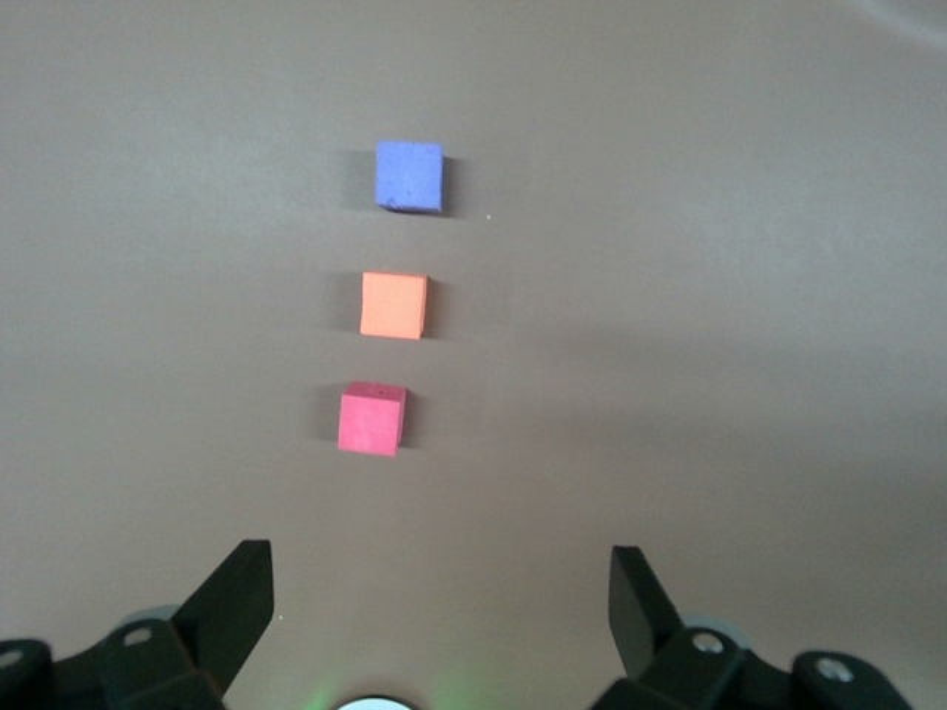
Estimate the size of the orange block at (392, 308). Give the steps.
Real size ≈ 6.1 cm
Endpoints: (390, 336), (395, 274)
Apparent size = √((395 - 390)² + (336 - 274)²) = 62 px
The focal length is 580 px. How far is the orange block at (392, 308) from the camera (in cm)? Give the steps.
Depth = focal length · real size / apparent size = 580 · 6.1 / 62 = 57.1 cm
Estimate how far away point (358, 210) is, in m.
0.605
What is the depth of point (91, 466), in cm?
64.8
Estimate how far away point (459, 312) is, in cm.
62.8
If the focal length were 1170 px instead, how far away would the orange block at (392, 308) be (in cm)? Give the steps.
Depth = focal length · real size / apparent size = 1170 · 6.1 / 62 = 115.1 cm
